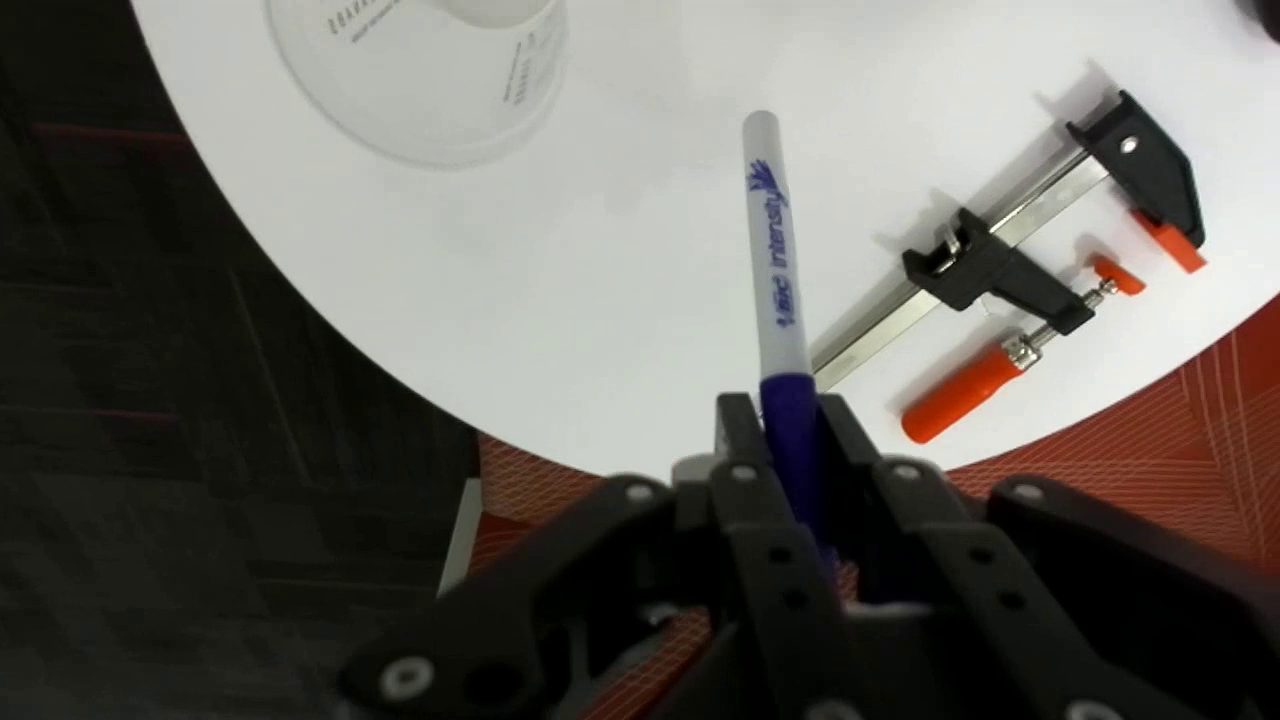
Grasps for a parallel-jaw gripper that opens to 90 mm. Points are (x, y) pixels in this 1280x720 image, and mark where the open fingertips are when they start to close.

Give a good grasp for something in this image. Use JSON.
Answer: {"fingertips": [[946, 315], [1041, 241]]}

